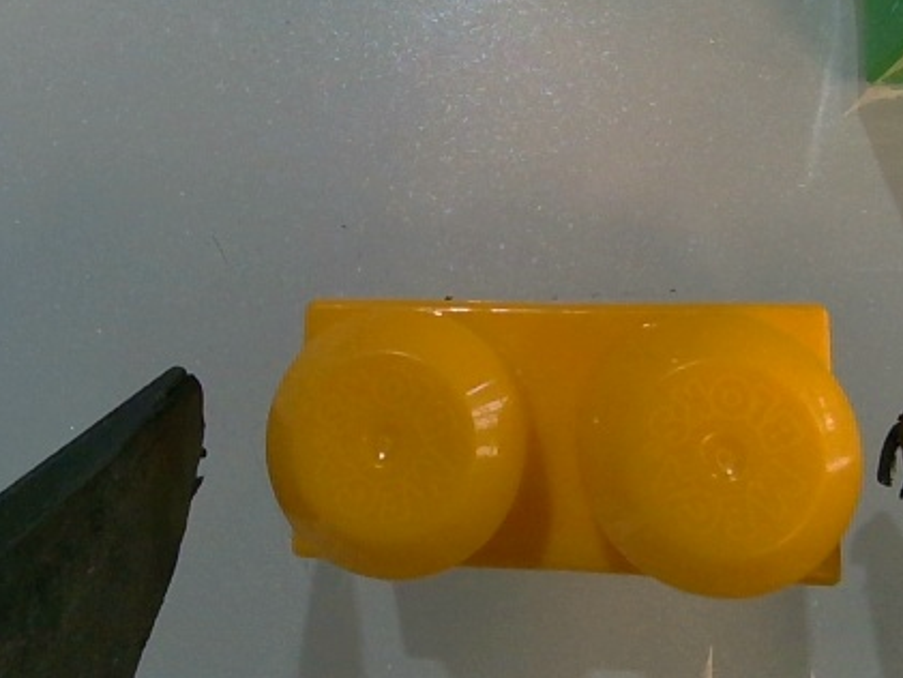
Actual length of the yellow block, please. (Unit: centimeters) A rough figure will do. Approx. 5 cm
How wide do my fingers need to spread to hold the yellow block? (Unit: centimeters) A rough figure will do. Approx. 3 cm
What's the depth of the yellow block in this frame? (Unit: centimeters) A rough figure will do. Approx. 8 cm
